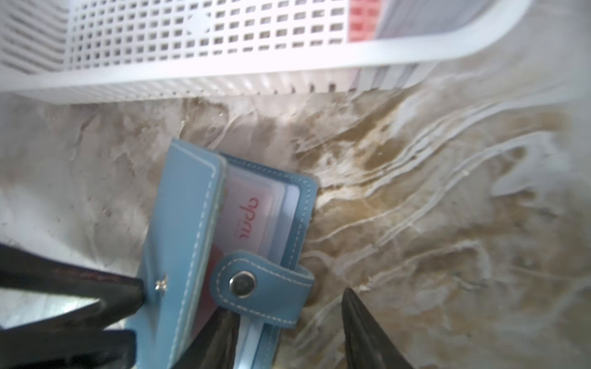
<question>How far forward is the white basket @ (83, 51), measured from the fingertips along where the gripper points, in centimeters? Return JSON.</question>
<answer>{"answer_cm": 11.4}</answer>
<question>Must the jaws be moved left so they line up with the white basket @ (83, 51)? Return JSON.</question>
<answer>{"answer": true}</answer>
